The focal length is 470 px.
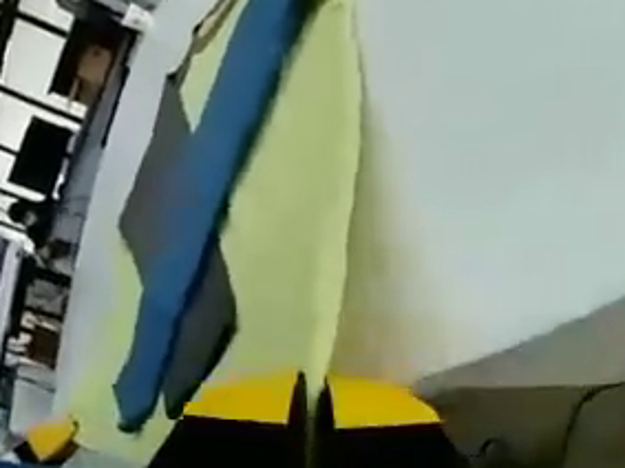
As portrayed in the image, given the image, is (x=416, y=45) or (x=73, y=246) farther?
(x=73, y=246)

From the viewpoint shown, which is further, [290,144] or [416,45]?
[290,144]

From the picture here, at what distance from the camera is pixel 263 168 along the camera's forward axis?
228 millimetres

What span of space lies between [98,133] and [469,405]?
8.605ft

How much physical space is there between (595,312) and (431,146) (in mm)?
79

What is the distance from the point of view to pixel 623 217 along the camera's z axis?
0.288ft

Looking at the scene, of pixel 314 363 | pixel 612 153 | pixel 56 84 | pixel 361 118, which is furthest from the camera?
pixel 56 84

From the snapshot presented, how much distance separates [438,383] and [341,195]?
3.11 inches

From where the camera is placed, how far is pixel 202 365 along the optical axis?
22.9 cm

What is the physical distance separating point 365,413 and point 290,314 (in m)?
0.075

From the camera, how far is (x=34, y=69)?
146.90 inches

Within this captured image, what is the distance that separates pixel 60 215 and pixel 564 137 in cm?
323.5

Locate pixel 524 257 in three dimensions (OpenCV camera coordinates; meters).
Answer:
(0.053, 0.007, 0.109)

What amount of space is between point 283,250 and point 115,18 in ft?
9.625

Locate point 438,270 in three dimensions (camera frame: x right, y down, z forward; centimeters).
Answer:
(3.6, 1.1, 13.2)

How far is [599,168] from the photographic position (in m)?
0.096

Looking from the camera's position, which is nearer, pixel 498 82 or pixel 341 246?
pixel 498 82

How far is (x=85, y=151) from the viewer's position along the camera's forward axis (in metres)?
2.363

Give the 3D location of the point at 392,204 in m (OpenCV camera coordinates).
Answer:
(0.027, -0.010, 0.157)

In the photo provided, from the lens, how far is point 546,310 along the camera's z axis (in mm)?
99

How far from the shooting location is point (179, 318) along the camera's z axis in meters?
0.272

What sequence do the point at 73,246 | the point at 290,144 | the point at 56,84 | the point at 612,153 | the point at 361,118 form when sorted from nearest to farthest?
the point at 612,153 → the point at 361,118 → the point at 290,144 → the point at 73,246 → the point at 56,84

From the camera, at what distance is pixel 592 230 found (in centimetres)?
9.4
